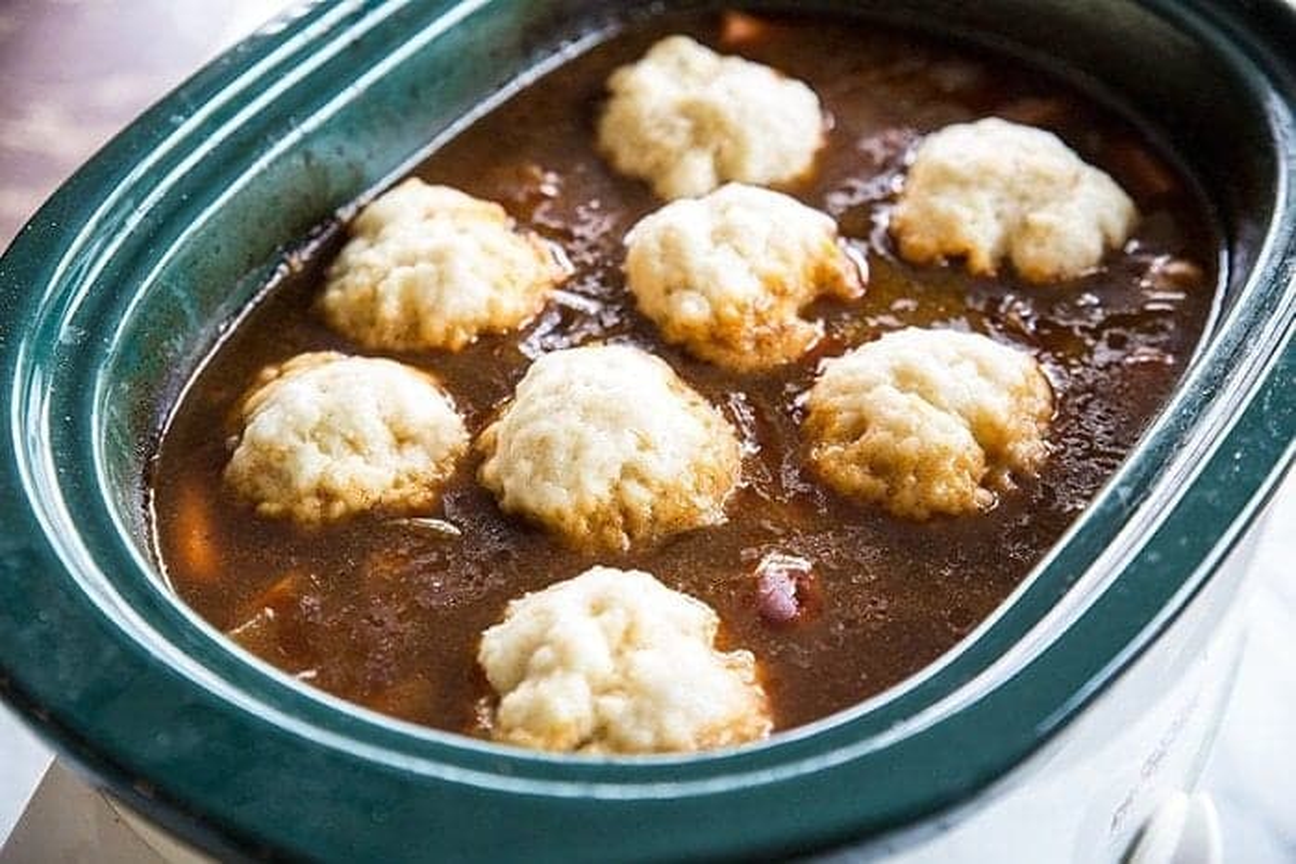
Distance of the carrot piece near <195, 535> from the lens? A rough figure will do.
=> The carrot piece near <195, 535> sits about 59 cm away.
